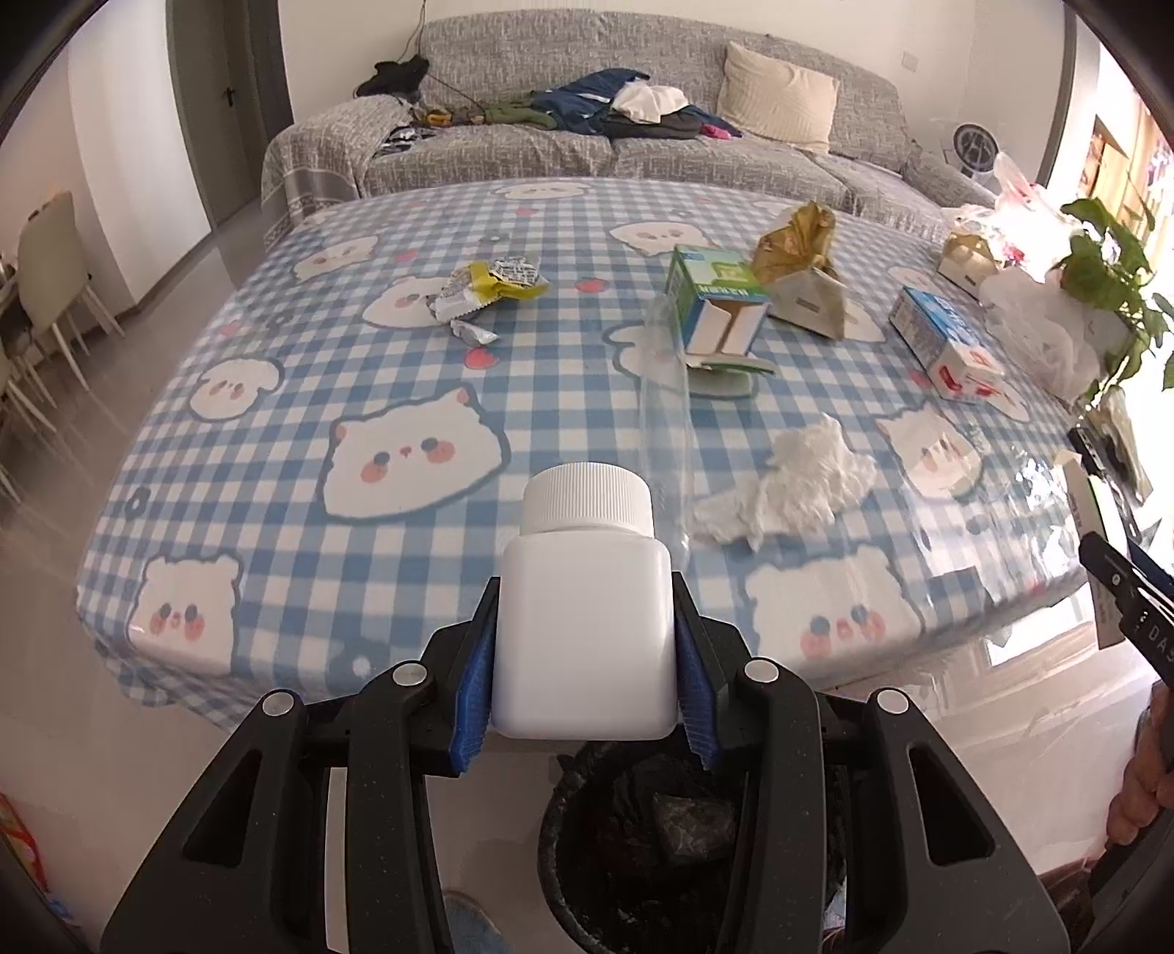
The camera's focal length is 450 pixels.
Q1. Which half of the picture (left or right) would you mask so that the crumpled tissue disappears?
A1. right

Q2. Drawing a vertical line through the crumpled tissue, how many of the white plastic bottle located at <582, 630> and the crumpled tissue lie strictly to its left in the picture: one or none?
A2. one

